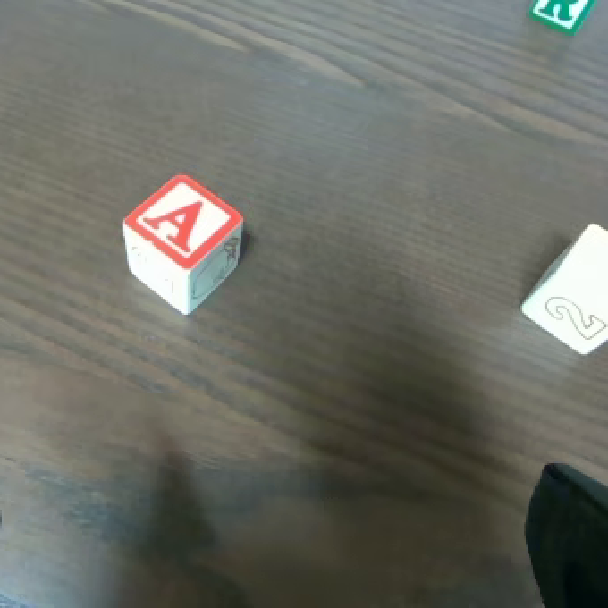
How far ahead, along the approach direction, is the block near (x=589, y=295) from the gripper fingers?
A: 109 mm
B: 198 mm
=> A
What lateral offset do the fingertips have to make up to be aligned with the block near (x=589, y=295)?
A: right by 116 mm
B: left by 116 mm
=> A
